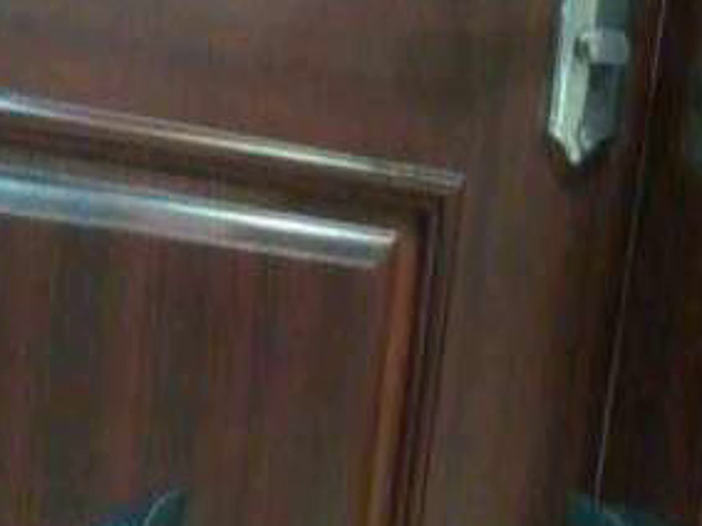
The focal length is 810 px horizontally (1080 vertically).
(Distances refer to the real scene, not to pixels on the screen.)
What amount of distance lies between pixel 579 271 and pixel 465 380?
87 mm

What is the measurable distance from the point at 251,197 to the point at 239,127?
0.099 ft

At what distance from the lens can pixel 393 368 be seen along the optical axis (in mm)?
480

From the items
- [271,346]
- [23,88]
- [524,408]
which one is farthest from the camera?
[524,408]

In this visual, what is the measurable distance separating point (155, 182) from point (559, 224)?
0.787 ft

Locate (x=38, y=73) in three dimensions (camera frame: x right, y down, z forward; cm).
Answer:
(-16.3, -7.5, 41.6)

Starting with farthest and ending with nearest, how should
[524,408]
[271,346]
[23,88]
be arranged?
[524,408] > [271,346] > [23,88]

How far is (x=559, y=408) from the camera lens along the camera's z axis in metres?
0.501

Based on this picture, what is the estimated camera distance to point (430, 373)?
483 millimetres

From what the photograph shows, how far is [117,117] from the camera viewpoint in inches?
16.78

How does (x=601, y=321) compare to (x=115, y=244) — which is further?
(x=601, y=321)

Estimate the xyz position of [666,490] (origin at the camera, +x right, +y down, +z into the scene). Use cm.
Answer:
(17.6, 9.5, 44.7)

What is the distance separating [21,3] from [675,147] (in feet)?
1.197

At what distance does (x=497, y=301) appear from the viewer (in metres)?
0.485

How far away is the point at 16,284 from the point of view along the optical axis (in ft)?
1.400

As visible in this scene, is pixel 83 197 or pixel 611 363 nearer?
pixel 83 197

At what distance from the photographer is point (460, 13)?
1.509ft

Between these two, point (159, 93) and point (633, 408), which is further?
point (633, 408)

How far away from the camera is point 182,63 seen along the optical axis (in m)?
0.431

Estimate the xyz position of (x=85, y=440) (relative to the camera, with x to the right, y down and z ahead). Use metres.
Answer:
(-0.147, 0.074, 0.445)

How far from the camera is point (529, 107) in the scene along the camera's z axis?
47.5 centimetres

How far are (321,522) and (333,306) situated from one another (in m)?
0.099

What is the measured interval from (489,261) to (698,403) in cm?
12.8
